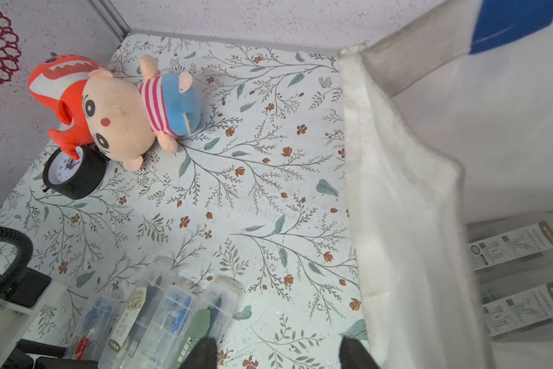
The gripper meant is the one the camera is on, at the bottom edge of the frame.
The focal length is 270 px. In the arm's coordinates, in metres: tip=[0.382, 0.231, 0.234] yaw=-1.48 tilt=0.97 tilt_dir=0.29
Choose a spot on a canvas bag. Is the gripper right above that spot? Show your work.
Canvas bag: at (521, 132)
Spot straight below the gripper: (335, 352)
Offset right in the image ~ 0.167 m
Offset up in the image ~ 0.144 m
Image right, in the arm's axes = (cos(yaw), sin(yaw)) = (cos(-1.48), sin(-1.48)) = (0.091, -0.996)
Image up, in the arm's axes = (-sin(yaw), cos(yaw)) = (0.996, 0.091)
Move = offset right * image right + offset up * image up = 0.167 * (0.091, -0.996) + 0.144 * (0.996, 0.091) = (0.159, -0.153) m
Goal = tip + move = (0.382, 0.231) + (0.159, -0.153) = (0.541, 0.078) m
Distance to move = sqrt(0.159**2 + (-0.153)**2) = 0.221 m
Lined up (within 0.02 m)? 0.221 >= 0.02, so no
